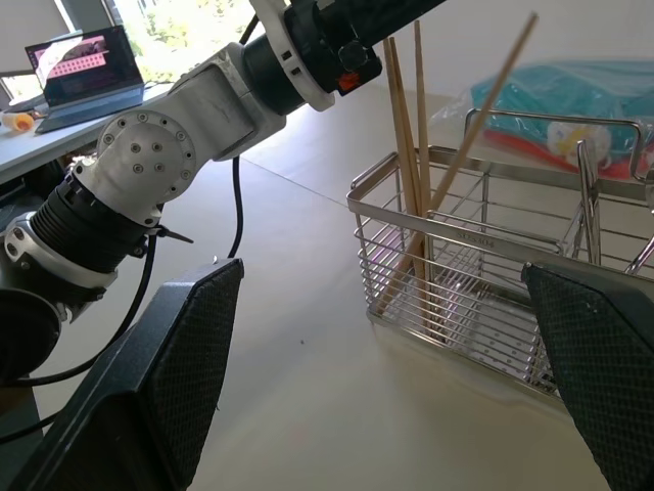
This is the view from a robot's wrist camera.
How much distance separates the camera from the wooden chopsticks at pixel (411, 154)? Give it in millimeters.
Answer: 312
Tell me how far into the scene the spot at pixel (421, 461) sits, measured from the camera. Give it in millimeters.
Answer: 266
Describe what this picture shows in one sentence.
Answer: A robot arm and two dark gripper fingers are seen around a pale tabletop holding a metal wire basket with wooden sticks in it, with a laptop and a plastic-wrapped item in the background.
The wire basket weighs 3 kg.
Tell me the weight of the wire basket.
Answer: The wire basket weighs 3 kg.
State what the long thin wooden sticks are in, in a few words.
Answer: In the metal wire basket.
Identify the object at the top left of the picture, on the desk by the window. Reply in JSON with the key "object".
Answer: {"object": "laptop"}
What is the distance between the camera and the spot at pixel (313, 256)? Give it in millimeters.
Answer: 466
If I drew a straight line from the wooden chopsticks at pixel (411, 154) to the spot at pixel (566, 97), how long would it be? Give it in millimeters.
Answer: 302
